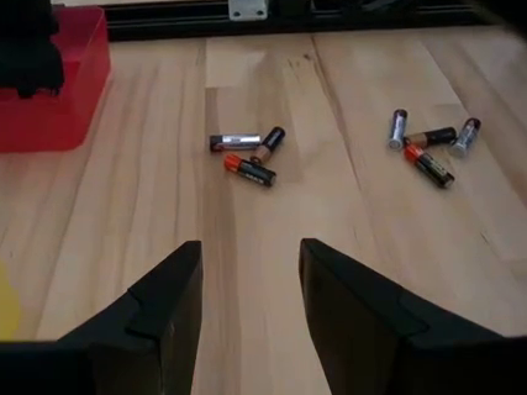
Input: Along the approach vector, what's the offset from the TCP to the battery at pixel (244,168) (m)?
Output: Approximately 0.251 m
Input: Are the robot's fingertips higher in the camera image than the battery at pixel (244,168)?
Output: No
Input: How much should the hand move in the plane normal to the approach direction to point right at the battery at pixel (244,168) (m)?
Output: Right 0.013 m and down 0.050 m
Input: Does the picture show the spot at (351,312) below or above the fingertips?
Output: Below
